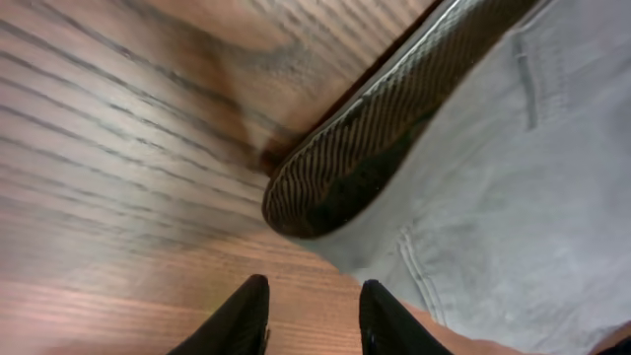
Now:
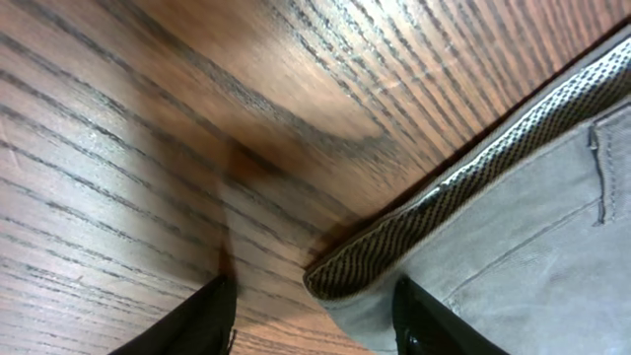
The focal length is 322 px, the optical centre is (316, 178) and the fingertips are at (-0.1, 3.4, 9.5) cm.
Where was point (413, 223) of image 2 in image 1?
[342, 135]
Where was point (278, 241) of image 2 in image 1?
[214, 158]
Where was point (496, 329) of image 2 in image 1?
[443, 239]
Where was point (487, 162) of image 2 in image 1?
[407, 69]
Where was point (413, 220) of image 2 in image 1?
[341, 132]
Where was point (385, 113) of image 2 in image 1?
[293, 19]
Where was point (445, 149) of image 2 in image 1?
[365, 55]
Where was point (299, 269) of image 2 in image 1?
[244, 186]
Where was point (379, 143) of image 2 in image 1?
[292, 53]
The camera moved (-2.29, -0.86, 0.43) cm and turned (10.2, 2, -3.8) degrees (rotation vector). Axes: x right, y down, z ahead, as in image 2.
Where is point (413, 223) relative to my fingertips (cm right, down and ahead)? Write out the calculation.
In image 1: (342, 135)
Lens distortion: small
Corrected for the turn = (342, 135) rotated by (-10.2, -2, 3.8) degrees = (331, 194)
Parallax in x = 331 - 413 = -82 px
Pixels from centre = 331 - 316 = 15 px
Depth = (focal length * move right - pixels from centre * move ahead) / parallax = (322 * (-2.29) - 15 * 0.43) / (-82) = (-737.38 - 6.45) / (-82) = -743.83 / (-82) = 9.1 cm
Right of the camera = (x - centre x) * depth / focal length = (413 - 316) * 9.1 / 322 = 2.7 cm
Down from the camera = (y - centre y) * depth / focal length = (223 - 178) * 9.1 / 322 = 1.3 cm
Offset = (right, down, depth) - fingertips = (2.7, 1.3, 9.1) - (-0.1, 3.4, 9.5) = (2.8, -2.1, -0.4) cm
Between the fingers? no
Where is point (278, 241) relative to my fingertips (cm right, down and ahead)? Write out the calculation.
In image 1: (214, 158)
Lens distortion: small
Corrected for the turn = (214, 158) rotated by (-10.2, -2, 3.8) degrees = (201, 208)
Parallax in x = 201 - 278 = -77 px
Pixels from centre = 201 - 316 = -115 px
Depth = (focal length * move right - pixels from centre * move ahead) / parallax = (322 * (-2.29) - (-115) * 0.43) / (-77) = (-737.38 - (-49.45)) / (-77) = -687.93 / (-77) = 8.9 cm
Right of the camera = (x - centre x) * depth / focal length = (278 - 316) * 8.9 / 322 = -1.1 cm
Down from the camera = (y - centre y) * depth / focal length = (241 - 178) * 8.9 / 322 = 1.7 cm
Offset = (right, down, depth) - fingertips = (-1.1, 1.7, 8.9) - (-0.1, 3.4, 9.5) = (-1.0, -1.7, -0.6) cm
Between the fingers? maybe
